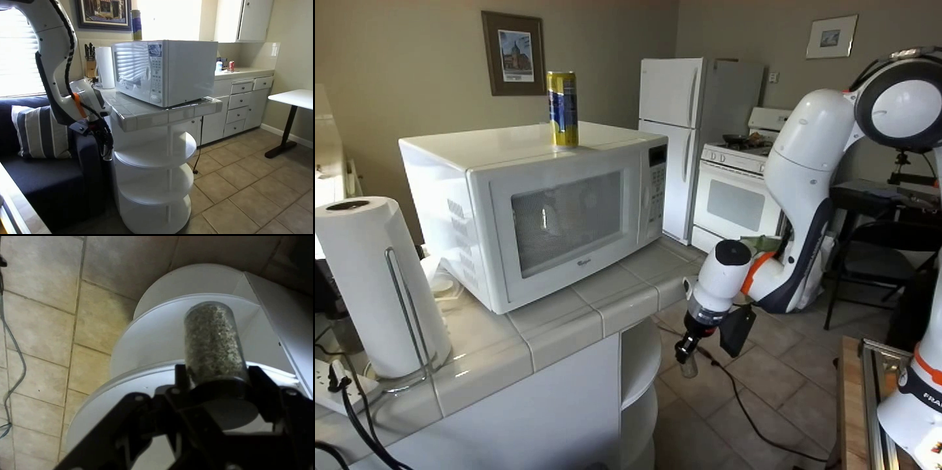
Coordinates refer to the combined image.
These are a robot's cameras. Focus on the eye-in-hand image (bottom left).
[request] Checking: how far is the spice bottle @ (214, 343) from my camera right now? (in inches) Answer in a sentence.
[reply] The distance between the lens and the spice bottle @ (214, 343) is 6.1 inches.
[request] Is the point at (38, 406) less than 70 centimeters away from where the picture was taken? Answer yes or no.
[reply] No
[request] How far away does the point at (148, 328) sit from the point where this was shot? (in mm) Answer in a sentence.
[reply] The point at (148, 328) sits 612 millimeters from the camera.
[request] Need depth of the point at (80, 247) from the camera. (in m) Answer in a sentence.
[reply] Relative to the camera, the point at (80, 247) sits at a depth of 0.837 meters.
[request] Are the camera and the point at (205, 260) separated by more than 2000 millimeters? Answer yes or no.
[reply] No
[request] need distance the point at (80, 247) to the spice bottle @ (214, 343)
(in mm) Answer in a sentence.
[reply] Between the point at (80, 247) and the spice bottle @ (214, 343), the distance is 824 millimeters.
